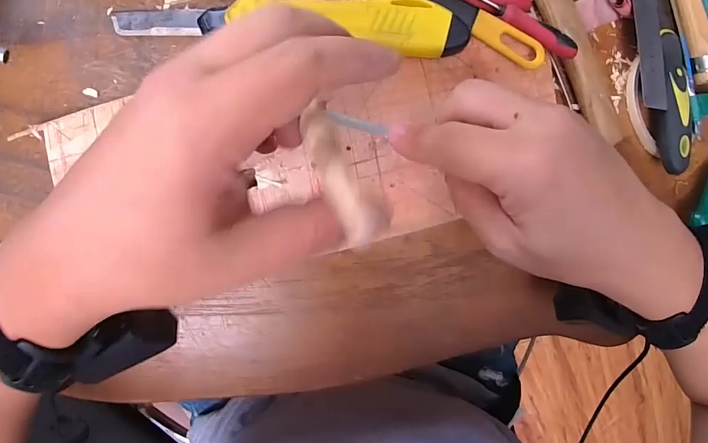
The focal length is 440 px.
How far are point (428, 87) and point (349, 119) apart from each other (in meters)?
0.051

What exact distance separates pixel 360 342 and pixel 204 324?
0.323 ft

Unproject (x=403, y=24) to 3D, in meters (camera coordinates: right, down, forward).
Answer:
(0.028, -0.108, 0.226)

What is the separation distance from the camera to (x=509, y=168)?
6.50 inches

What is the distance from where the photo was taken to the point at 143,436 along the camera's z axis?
1.868 ft

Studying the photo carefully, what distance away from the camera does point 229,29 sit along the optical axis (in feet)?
0.424

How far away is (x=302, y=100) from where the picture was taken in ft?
0.416

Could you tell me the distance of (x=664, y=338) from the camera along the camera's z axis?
7.48 inches

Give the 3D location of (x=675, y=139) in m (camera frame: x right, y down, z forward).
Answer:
(0.234, -0.050, 0.253)

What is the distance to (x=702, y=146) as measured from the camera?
0.959 feet

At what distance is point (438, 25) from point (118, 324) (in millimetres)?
227

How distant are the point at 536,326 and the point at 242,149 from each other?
0.247 meters

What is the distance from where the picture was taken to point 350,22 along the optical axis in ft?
0.740

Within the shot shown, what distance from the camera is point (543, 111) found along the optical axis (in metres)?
0.170

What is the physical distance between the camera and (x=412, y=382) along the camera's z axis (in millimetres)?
409

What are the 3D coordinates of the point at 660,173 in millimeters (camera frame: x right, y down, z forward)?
(245, -29, 287)
